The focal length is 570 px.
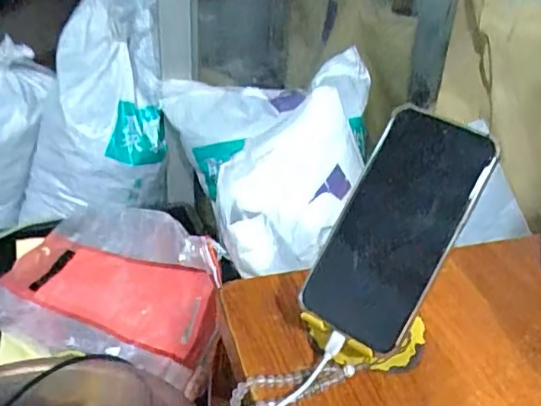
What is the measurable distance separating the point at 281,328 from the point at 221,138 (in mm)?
621

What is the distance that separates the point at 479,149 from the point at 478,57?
2.223 feet

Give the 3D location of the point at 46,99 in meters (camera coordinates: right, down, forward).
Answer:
(-0.445, -0.206, 1.143)

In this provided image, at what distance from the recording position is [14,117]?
104.6 cm

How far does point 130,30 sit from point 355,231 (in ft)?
2.837

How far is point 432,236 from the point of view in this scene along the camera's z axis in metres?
0.396

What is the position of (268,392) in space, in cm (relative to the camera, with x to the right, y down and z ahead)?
(-0.2, 13.3, 40.4)

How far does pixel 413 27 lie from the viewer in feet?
4.300

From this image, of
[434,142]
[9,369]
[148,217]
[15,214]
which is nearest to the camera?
[434,142]

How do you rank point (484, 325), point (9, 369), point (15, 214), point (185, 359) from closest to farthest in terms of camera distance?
point (484, 325)
point (9, 369)
point (185, 359)
point (15, 214)

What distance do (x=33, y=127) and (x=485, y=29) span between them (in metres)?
0.879

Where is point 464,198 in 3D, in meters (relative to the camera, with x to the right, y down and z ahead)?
(0.134, -0.003, 0.397)

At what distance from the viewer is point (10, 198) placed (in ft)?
3.927

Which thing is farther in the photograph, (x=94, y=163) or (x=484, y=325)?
(x=94, y=163)

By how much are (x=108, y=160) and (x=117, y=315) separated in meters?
0.334

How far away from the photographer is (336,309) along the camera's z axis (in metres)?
0.405

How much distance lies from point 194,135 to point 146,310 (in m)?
0.355

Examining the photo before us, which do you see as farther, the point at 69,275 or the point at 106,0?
the point at 106,0

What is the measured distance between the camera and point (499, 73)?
3.519 feet

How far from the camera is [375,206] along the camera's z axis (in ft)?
1.358

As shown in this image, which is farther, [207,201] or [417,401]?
[207,201]

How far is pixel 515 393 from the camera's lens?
1.370 feet

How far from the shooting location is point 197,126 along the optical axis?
1.072m
